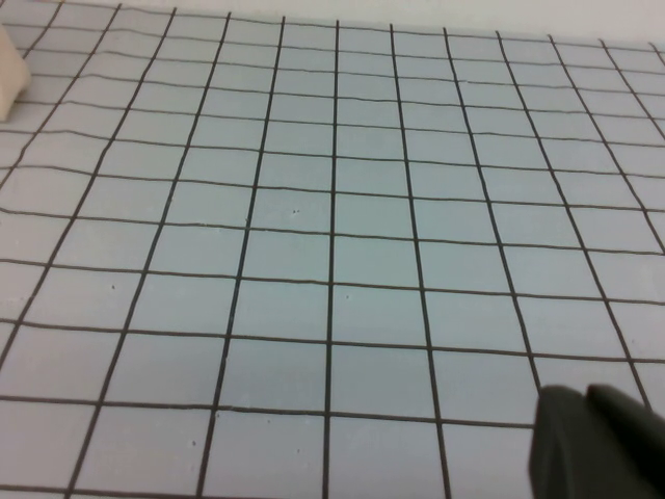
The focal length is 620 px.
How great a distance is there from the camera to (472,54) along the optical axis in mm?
614

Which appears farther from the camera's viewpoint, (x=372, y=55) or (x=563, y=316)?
(x=372, y=55)

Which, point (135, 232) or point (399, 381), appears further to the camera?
point (135, 232)

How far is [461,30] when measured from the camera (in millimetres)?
650

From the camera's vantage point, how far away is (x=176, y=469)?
0.936 ft

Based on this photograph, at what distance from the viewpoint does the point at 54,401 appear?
1.002 ft

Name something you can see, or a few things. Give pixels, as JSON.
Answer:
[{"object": "pouch", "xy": [8, 73]}]

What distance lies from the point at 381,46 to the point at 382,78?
6.2 centimetres

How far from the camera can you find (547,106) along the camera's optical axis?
1.827 ft

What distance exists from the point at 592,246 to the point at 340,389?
0.214m

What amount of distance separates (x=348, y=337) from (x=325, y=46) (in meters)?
0.354

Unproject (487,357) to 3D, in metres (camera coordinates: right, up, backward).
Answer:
(0.090, -0.055, -0.345)

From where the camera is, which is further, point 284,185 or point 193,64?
point 193,64

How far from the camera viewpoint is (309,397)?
314 millimetres

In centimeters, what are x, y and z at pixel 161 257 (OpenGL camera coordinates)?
(-9.8, 0.0, -37.9)

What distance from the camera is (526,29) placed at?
65.6cm

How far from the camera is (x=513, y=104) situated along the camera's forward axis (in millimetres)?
553

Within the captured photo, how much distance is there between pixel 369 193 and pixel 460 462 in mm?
203
